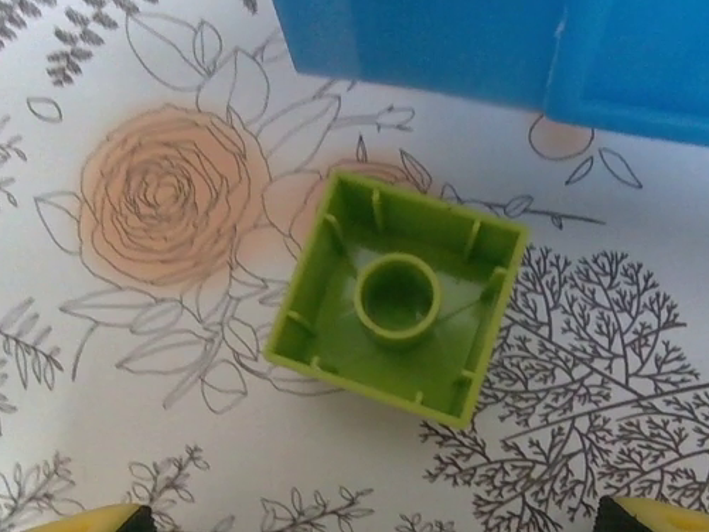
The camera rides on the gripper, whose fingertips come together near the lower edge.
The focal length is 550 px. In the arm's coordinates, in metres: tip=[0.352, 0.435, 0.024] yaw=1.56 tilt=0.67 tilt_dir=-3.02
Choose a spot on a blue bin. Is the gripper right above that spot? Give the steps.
Blue bin: at (548, 48)
Where the gripper would land: (379, 522)
Offset right in the image ≈ 0.026 m
Offset up in the image ≈ 0.062 m
Image right, in the arm's axes = (cos(yaw), sin(yaw)) = (cos(1.56), sin(1.56)) = (0.011, 1.000)
Image up, in the arm's axes = (-sin(yaw), cos(yaw)) = (-1.000, 0.011)
Move = offset right × image right + offset up × image up = 0.026 × (0.011, 1.000) + 0.062 × (-1.000, 0.011) = (-0.062, 0.027) m
New position = tip + move = (0.352, 0.435) + (-0.062, 0.027) = (0.290, 0.462) m
Distance to move = √((-0.062)² + 0.027²) = 0.068 m
Lined up (within 0.02 m)? 0.068 ≥ 0.02, so no
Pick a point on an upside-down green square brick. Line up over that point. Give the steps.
Upside-down green square brick: at (398, 299)
Where the gripper would land: (379, 522)
Offset right in the image ≈ 0.005 m
Offset up in the image ≈ 0.039 m
Image right, in the arm's axes = (cos(yaw), sin(yaw)) = (cos(1.56), sin(1.56)) = (0.011, 1.000)
Image up, in the arm's axes = (-sin(yaw), cos(yaw)) = (-1.000, 0.011)
Move = offset right × image right + offset up × image up = 0.005 × (0.011, 1.000) + 0.039 × (-1.000, 0.011) = (-0.039, 0.005) m
New position = tip + move = (0.352, 0.435) + (-0.039, 0.005) = (0.313, 0.440) m
Distance to move = √((-0.039)² + 0.005²) = 0.039 m
Lined up already (within 0.02 m)? 0.039 ≥ 0.02, so no
